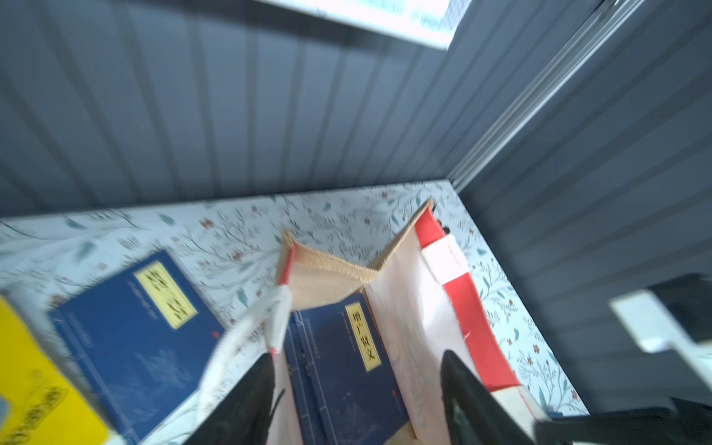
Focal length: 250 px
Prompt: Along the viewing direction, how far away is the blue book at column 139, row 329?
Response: The depth is 31.7 cm.

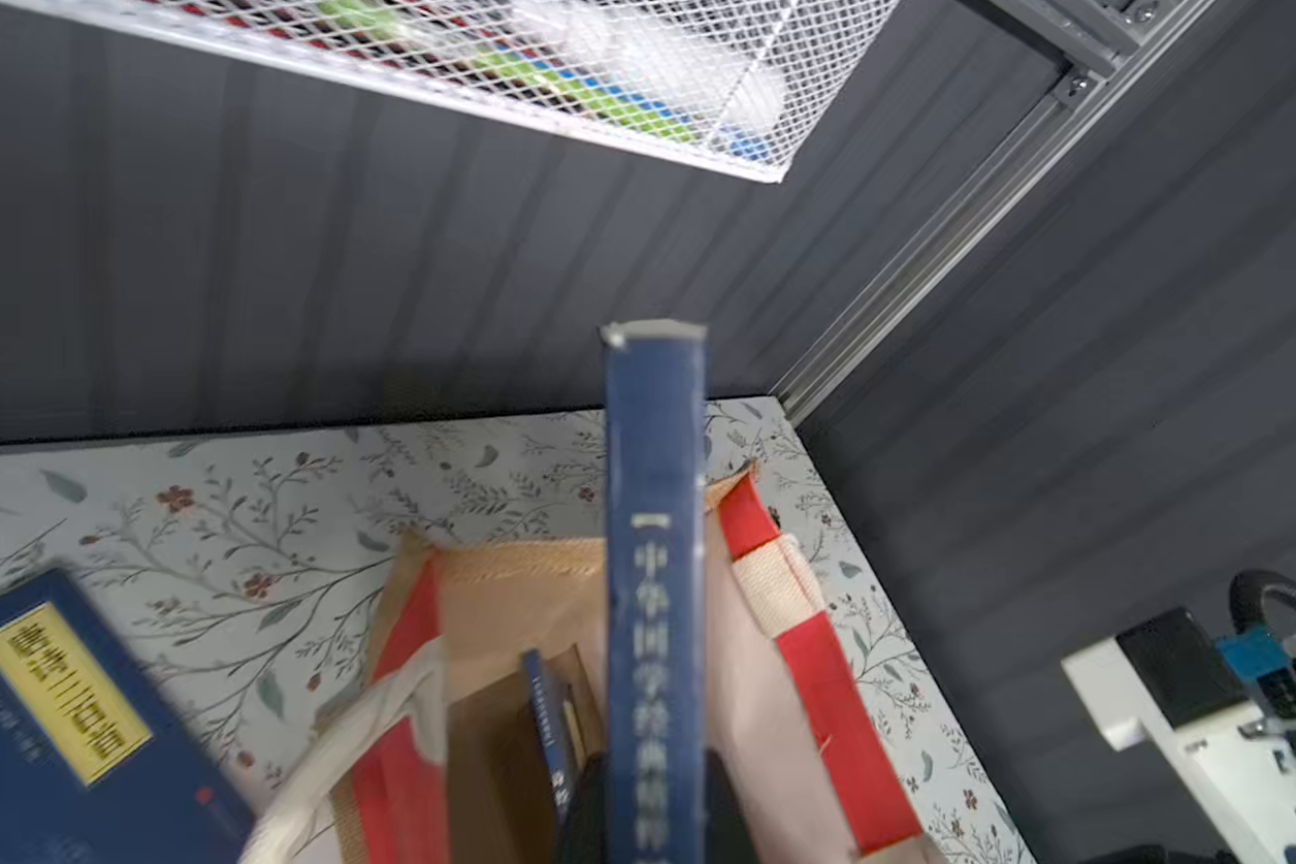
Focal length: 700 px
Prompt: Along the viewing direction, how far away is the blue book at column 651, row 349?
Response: The depth is 5.9 cm.

